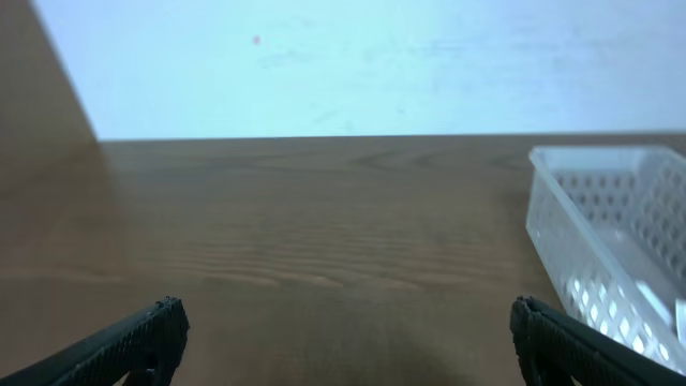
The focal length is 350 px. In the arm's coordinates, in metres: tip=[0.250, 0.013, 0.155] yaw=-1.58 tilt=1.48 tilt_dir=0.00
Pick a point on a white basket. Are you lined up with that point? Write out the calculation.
White basket: at (611, 232)
Spot straight below the gripper: below the image
Gap right in the image ≈ 0.274 m
Gap up in the image ≈ 0.228 m
Image right, in the arm's axes = (cos(yaw), sin(yaw)) = (cos(-1.58), sin(-1.58)) = (-0.009, -1.000)
Image up, in the arm's axes = (-sin(yaw), cos(yaw)) = (1.000, -0.009)
Move = gap right × image right + gap up × image up = 0.274 × (-0.009, -1.000) + 0.228 × (1.000, -0.009) = (0.226, -0.276) m
Goal = tip + move = (0.250, 0.013) + (0.226, -0.276) = (0.476, -0.263) m
Distance to move = √(0.226² + (-0.276)²) = 0.357 m
Lined up (within 0.02 m)? 0.357 ≥ 0.02, so no
